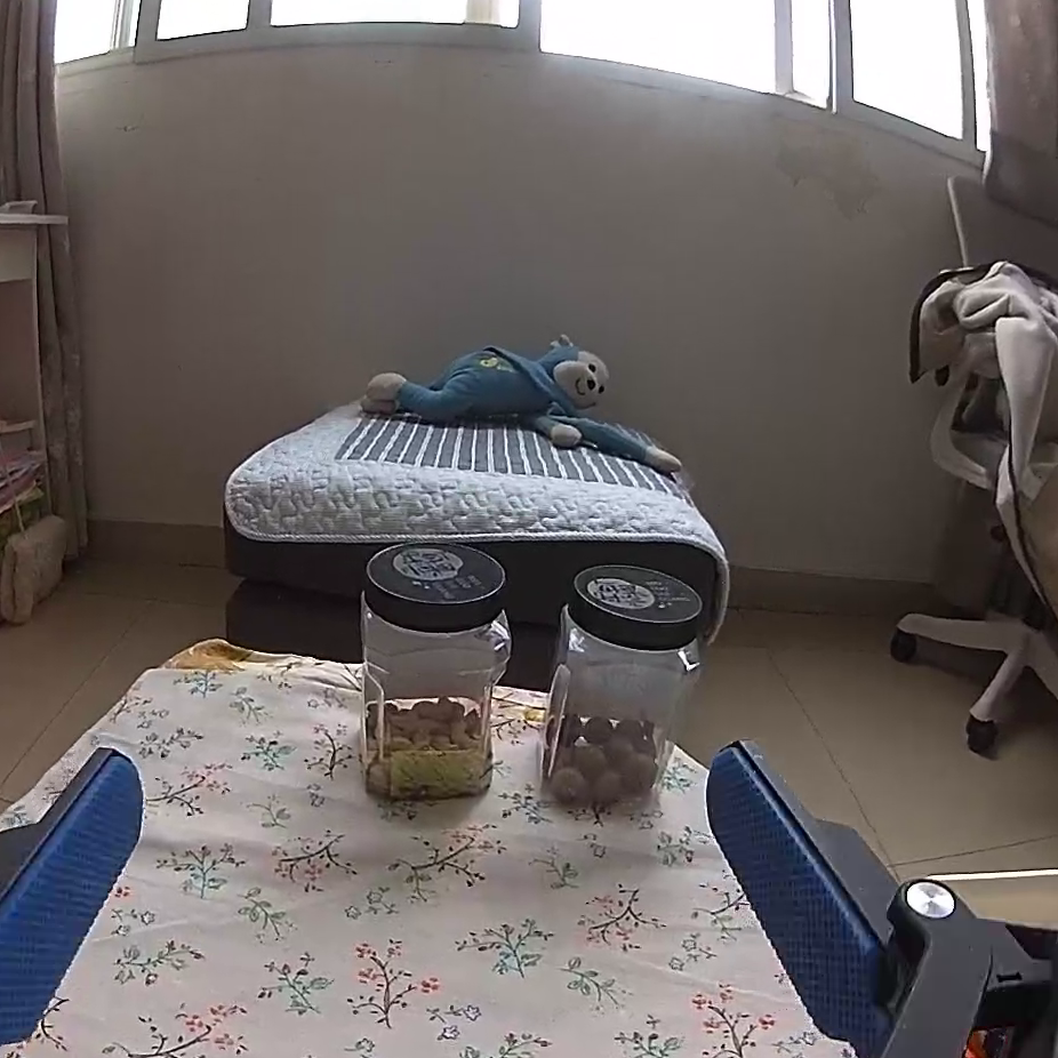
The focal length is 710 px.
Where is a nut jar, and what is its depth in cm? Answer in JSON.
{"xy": [434, 679], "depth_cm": 45.2}
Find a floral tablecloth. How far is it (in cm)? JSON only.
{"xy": [394, 993], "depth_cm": 34.0}
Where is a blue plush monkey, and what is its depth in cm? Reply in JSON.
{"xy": [509, 387], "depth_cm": 101.6}
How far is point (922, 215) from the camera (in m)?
1.056
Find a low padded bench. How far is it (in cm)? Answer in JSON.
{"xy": [474, 502], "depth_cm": 75.5}
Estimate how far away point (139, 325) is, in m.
1.271
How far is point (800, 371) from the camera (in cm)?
122.0
